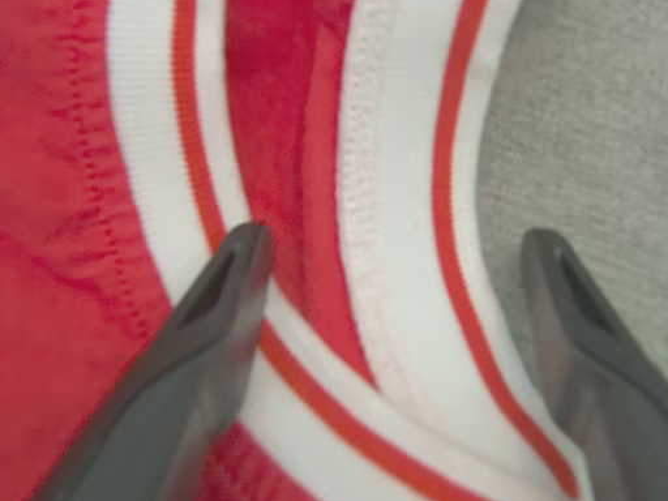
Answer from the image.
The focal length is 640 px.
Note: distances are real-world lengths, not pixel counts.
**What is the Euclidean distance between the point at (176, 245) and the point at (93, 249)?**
Approx. 0.013 metres

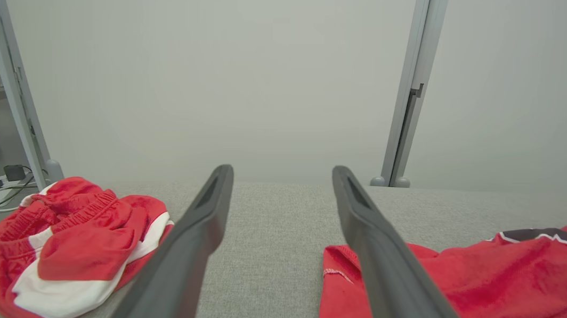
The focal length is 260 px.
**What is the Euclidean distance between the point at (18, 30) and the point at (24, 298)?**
Approx. 0.748 metres

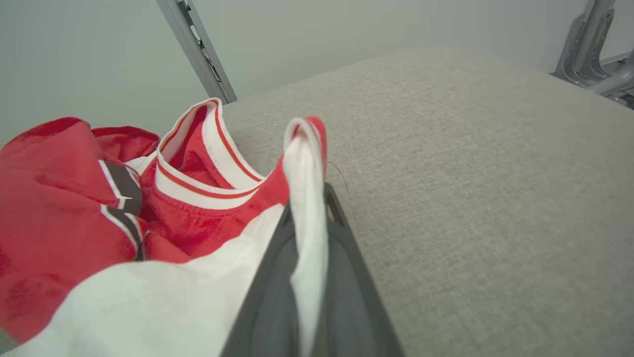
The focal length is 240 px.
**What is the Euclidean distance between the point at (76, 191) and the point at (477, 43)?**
Approx. 0.846 metres

